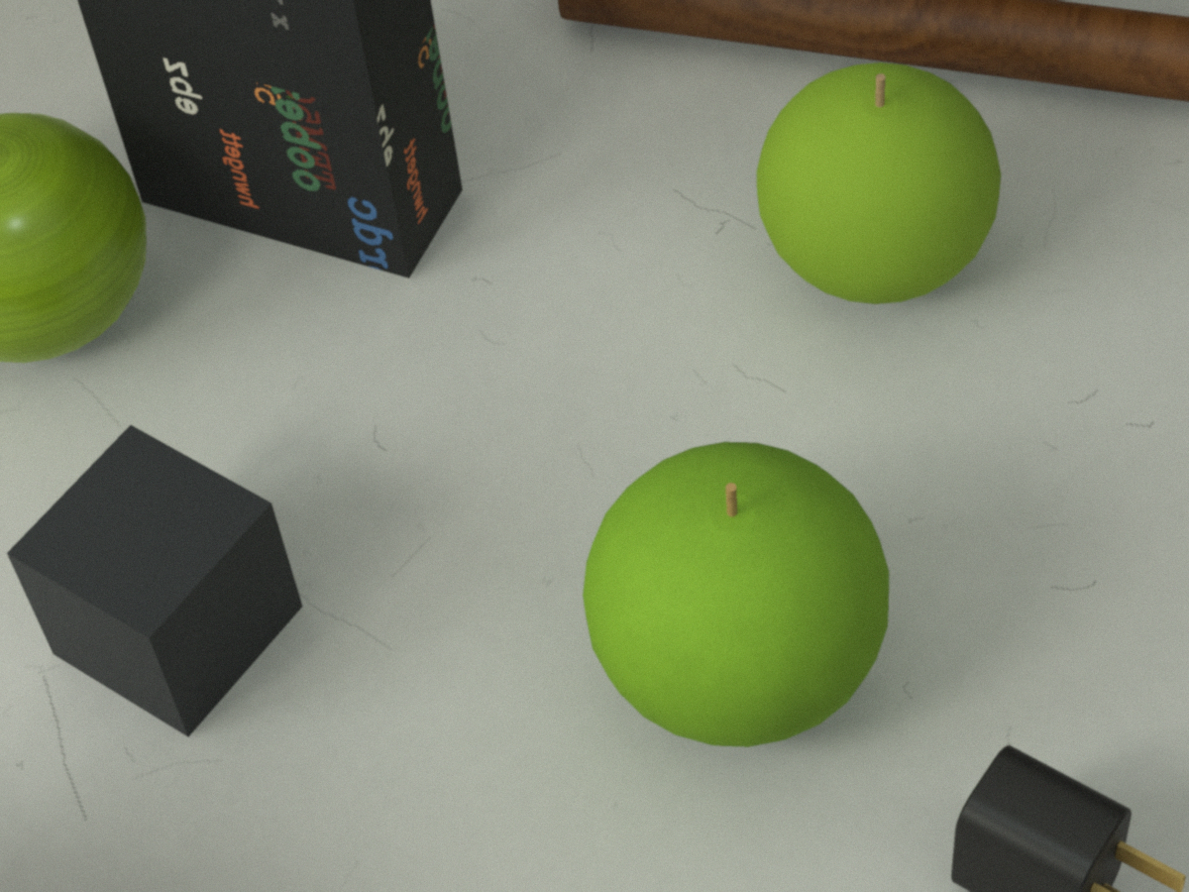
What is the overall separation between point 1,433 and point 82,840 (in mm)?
137

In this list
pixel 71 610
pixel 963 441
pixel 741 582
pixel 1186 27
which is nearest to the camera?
pixel 741 582

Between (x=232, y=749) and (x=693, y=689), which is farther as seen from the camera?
(x=232, y=749)

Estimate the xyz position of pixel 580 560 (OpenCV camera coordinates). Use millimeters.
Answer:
(-4, 31, 668)

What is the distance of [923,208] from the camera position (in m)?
0.67

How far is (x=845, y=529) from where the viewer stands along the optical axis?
0.59 meters

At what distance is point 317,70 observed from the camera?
673mm

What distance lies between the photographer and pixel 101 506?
2.070 feet

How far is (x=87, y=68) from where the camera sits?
79.6 cm

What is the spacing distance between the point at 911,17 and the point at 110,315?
0.833ft

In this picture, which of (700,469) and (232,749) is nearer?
(700,469)

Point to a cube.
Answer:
(158, 578)

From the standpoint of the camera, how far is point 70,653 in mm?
652

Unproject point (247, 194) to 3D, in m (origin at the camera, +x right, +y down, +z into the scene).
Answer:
(-0.102, -0.074, 0.732)

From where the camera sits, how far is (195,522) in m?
0.63

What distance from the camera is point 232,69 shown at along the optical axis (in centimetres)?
68.8

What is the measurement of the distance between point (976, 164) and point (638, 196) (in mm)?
114

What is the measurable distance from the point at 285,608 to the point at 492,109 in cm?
19.3
